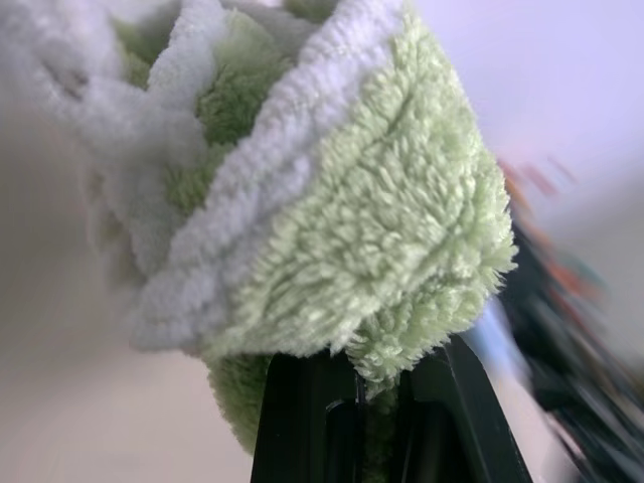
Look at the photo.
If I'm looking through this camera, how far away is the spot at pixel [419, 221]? Roughly 5.9cm
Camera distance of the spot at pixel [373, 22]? Roughly 6.1cm
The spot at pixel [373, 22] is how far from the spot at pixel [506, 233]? Roughly 4.0cm
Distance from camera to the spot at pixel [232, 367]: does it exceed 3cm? Yes
